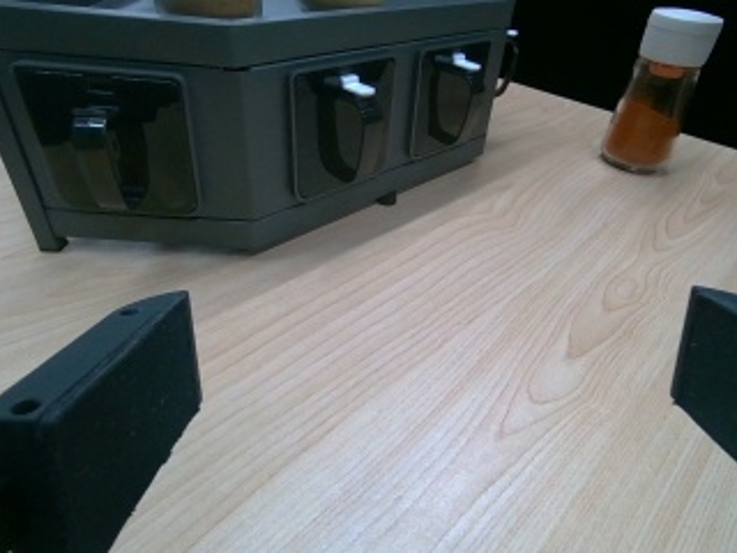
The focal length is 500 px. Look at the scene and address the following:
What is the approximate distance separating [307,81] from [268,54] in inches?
1.16

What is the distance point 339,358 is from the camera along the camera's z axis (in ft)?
0.842

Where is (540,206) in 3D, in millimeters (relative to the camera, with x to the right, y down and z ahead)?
(142, -58, 411)

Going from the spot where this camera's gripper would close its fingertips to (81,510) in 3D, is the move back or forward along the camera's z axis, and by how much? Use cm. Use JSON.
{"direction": "back", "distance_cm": 5.0}

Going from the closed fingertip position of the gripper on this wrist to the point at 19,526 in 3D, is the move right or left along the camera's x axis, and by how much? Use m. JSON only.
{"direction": "left", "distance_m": 0.054}

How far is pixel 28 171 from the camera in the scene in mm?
286

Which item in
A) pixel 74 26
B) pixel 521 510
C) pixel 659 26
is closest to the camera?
pixel 521 510

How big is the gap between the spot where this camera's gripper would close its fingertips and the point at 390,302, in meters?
0.182

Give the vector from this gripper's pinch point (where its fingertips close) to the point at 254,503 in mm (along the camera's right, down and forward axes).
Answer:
(-56, 78, 77)

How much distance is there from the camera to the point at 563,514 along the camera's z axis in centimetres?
19.3

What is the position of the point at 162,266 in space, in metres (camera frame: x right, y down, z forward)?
(-0.127, -0.006, 0.311)

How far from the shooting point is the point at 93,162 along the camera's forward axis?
260mm

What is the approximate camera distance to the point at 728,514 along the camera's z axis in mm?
196

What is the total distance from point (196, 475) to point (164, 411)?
0.438ft

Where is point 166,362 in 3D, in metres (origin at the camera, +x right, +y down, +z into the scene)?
(-0.033, 0.014, 0.083)

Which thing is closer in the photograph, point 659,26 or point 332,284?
point 332,284

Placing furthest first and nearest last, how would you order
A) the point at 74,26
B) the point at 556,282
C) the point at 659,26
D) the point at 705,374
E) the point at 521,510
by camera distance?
the point at 659,26 → the point at 556,282 → the point at 74,26 → the point at 521,510 → the point at 705,374

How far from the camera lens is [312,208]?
0.342 metres

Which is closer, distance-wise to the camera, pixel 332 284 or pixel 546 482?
pixel 546 482

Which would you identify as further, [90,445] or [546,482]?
[546,482]

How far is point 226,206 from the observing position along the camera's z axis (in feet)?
0.995

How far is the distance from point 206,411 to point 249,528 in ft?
0.196

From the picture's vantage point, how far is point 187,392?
0.298ft

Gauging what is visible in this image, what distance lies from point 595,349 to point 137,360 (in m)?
0.257

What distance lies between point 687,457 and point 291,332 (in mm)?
197

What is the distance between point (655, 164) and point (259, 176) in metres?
0.385

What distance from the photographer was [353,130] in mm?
308
